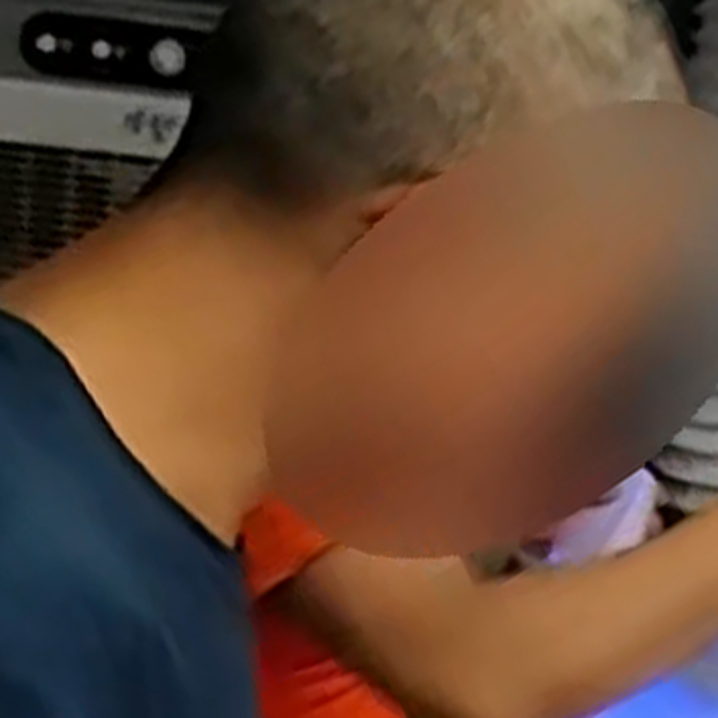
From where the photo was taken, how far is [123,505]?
1.806 ft

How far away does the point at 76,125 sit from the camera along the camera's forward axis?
6.472 feet

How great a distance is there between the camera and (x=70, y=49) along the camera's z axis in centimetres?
193.2

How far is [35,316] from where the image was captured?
0.620m

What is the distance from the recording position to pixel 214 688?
22.08 inches

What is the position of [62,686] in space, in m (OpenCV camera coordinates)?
(-0.086, 0.095, 0.475)

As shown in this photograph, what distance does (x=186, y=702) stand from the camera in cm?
53.8

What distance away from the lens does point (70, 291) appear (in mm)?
620

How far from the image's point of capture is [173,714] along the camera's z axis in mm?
527

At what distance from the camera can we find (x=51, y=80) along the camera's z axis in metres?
1.974
